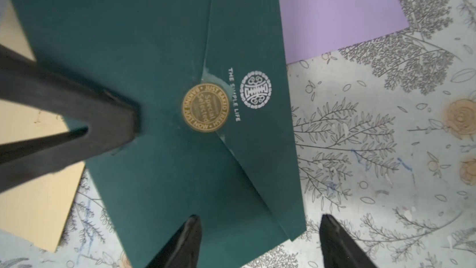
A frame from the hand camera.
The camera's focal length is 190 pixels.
Need to move the gripper away from the round gold sticker — which way sideways should it go?
A. right
B. left
A
If the gripper moves 25 cm forward, will its fingertips overshoot the lilac paper envelope at (x=339, y=2)?
A. No
B. Yes
B
i need to know: does the lilac paper envelope at (x=339, y=2) go farther from the camera or closer to the camera when it's moved to the dark green paper envelope at (x=155, y=32)?
A. farther
B. closer
B
Toward which side of the frame must the lilac paper envelope at (x=339, y=2) be moved to get to the dark green paper envelope at (x=155, y=32)? Select left or right.
A. left
B. right
A
What depth direction, closer to the camera or farther from it, takes the lilac paper envelope at (x=339, y=2) to the round gold sticker?
A. closer
B. farther
A
The dark green paper envelope at (x=155, y=32) remains still. In the picture, must the round gold sticker travel down or up to get to it?
A. up
B. down
A
